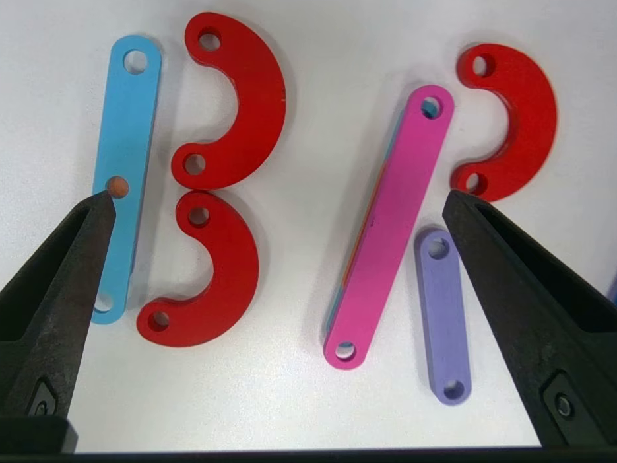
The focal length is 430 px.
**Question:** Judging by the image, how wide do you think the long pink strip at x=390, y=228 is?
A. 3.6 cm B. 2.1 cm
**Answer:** B. 2.1 cm

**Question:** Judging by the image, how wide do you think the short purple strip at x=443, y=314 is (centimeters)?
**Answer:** 2.0 cm.

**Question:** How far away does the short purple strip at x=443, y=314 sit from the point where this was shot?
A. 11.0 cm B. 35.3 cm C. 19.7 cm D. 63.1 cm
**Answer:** C. 19.7 cm

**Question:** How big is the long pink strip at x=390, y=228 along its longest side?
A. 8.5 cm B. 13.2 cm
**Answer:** B. 13.2 cm

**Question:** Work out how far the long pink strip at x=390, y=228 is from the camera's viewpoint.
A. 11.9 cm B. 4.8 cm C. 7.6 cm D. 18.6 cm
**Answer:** D. 18.6 cm

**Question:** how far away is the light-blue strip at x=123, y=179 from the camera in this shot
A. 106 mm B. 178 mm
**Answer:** B. 178 mm

